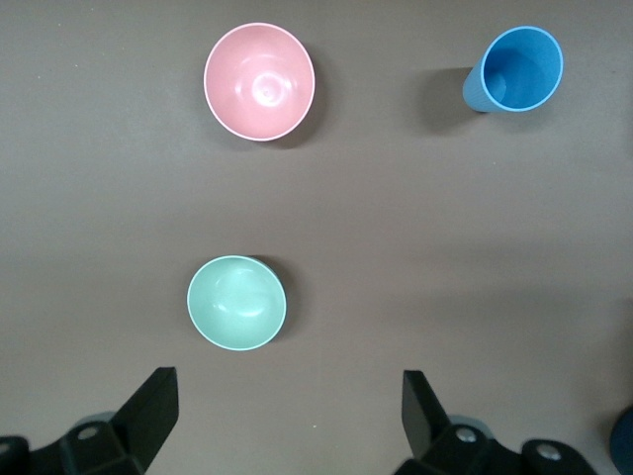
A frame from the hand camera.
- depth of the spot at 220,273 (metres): 0.540
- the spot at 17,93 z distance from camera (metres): 0.535
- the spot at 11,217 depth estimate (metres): 0.566
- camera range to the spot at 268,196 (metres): 0.538
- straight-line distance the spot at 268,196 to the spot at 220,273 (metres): 0.128
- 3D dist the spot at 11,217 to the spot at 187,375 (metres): 0.355
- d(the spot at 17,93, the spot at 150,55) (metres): 0.203
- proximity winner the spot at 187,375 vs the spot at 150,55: spot at 150,55
